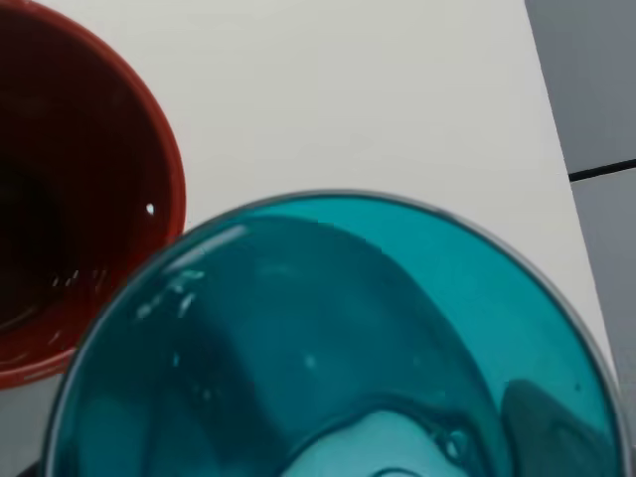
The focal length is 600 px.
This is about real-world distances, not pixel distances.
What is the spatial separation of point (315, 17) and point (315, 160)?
65 millimetres

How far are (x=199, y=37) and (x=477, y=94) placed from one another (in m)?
0.156

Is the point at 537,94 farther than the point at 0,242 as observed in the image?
Yes

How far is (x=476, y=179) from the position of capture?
32.4cm

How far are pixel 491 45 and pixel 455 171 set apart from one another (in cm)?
7.5

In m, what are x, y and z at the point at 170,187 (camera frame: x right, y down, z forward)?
(-0.036, -0.013, 0.145)

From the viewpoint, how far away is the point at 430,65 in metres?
0.310

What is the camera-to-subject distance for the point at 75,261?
20.7 cm

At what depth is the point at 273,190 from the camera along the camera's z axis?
0.854ft

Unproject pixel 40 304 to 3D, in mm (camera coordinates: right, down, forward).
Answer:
(-92, 21, 202)

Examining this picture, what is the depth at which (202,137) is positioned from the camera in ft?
0.811

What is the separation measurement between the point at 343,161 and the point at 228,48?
0.234ft

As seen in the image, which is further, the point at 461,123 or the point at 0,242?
the point at 461,123

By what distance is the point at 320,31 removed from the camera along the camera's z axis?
0.277m

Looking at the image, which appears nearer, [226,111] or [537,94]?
[226,111]

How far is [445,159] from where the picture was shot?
1.032 feet

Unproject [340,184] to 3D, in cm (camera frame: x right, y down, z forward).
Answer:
(0.9, -2.6, 27.9)

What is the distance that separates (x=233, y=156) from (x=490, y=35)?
168 millimetres

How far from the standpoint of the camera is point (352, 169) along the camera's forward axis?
28.4 centimetres

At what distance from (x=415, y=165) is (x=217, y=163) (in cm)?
10.5

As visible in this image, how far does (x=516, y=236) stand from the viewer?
0.335 meters
